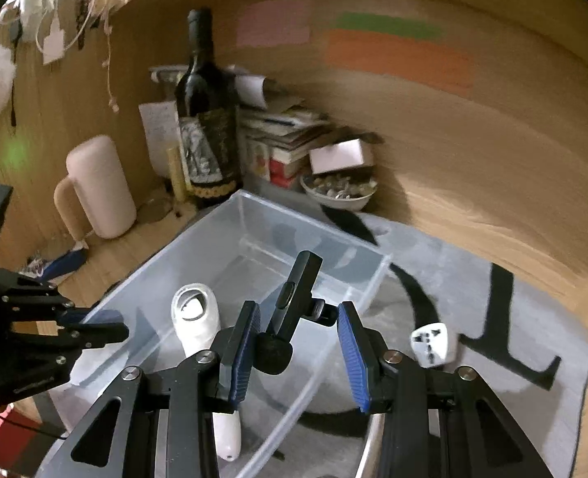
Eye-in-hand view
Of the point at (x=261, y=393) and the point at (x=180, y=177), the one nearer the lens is the point at (x=261, y=393).
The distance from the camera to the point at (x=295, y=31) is 30 centimetres.
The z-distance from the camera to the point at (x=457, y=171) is 30 centimetres.
